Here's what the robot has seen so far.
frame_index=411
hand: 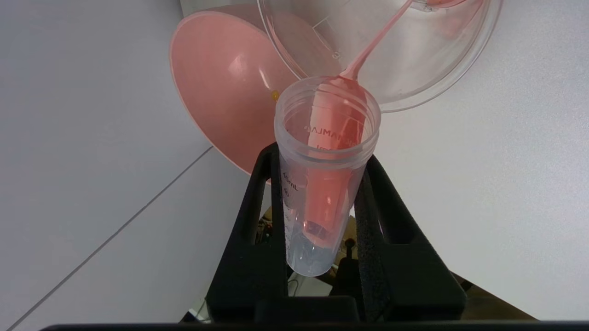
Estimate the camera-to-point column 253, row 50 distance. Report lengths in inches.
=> 10.1
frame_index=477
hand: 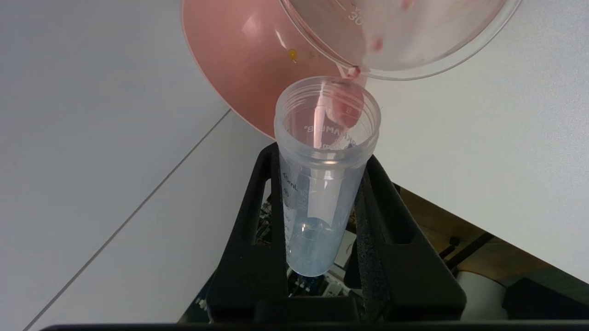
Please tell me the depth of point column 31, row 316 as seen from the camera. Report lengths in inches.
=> 12.2
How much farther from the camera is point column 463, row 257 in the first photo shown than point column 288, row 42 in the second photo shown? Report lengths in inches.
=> 1.8
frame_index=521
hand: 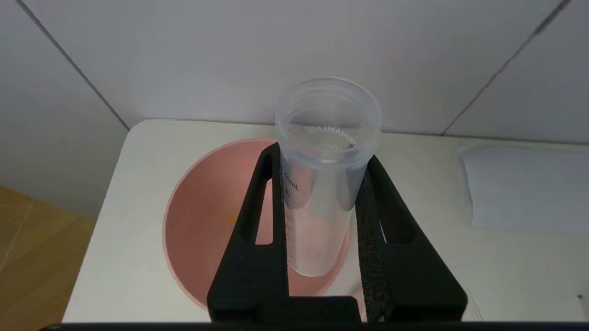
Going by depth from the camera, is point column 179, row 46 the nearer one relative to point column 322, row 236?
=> no
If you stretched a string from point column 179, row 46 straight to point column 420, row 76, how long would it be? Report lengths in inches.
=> 8.8
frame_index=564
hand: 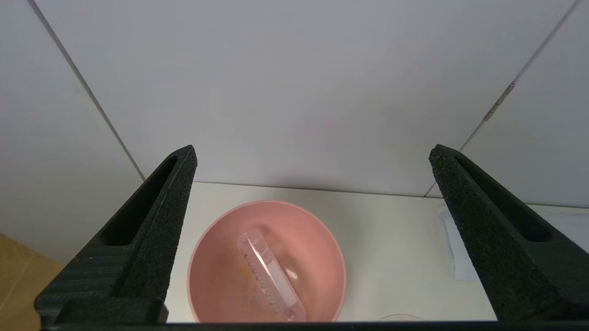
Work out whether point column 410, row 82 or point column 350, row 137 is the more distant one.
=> point column 350, row 137
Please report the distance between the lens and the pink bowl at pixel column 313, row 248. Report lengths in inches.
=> 13.1
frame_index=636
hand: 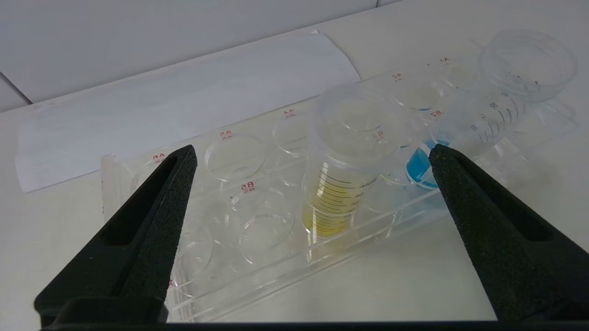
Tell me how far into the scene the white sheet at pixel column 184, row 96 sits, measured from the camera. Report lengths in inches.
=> 11.2
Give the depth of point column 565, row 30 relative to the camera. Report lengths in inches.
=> 13.2
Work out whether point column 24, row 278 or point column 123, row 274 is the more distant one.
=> point column 24, row 278
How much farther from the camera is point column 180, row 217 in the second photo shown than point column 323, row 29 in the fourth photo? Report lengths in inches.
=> 8.8
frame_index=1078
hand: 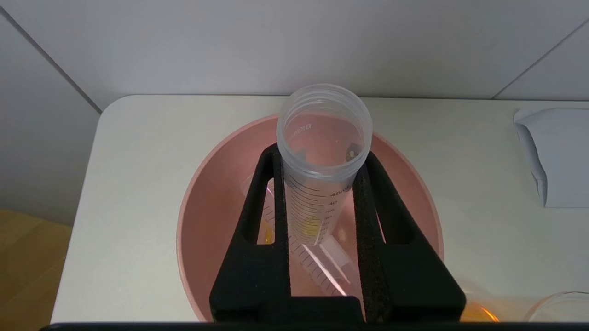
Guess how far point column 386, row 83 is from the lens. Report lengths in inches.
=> 11.0
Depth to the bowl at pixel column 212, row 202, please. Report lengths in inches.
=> 7.5
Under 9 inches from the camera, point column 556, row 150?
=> no
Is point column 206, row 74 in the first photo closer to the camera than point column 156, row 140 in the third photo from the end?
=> yes
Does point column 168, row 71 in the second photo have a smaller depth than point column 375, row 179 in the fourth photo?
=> yes
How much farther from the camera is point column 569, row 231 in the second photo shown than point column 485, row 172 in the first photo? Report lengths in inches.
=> 1.4
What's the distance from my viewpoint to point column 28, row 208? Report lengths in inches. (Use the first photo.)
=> 9.9
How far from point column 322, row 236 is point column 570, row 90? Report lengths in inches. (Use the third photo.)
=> 12.7
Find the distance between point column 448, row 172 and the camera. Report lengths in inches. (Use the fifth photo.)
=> 4.2
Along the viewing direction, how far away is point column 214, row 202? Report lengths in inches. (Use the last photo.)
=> 7.6
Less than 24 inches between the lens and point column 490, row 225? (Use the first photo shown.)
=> yes
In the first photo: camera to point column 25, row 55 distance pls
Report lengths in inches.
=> 8.1
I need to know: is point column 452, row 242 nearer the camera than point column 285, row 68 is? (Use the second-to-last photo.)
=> yes
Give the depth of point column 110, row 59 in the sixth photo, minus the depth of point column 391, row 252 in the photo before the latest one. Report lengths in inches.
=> 1.2
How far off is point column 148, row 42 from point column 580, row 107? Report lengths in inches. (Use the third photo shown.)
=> 17.0
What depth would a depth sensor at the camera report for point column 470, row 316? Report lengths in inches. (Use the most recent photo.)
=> 8.8
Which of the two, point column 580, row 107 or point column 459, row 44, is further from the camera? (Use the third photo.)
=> point column 580, row 107
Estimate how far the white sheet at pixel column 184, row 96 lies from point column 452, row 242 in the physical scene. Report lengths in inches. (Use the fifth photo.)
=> 10.1
